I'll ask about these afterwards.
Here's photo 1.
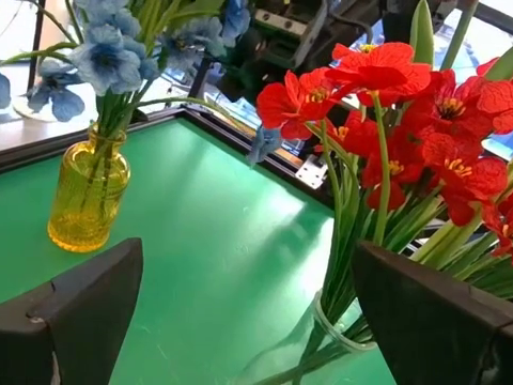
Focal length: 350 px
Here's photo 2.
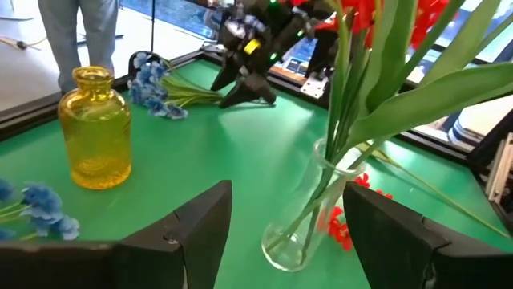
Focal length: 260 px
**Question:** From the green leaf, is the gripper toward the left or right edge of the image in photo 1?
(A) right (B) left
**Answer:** B

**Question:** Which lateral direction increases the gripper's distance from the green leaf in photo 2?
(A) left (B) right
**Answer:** A

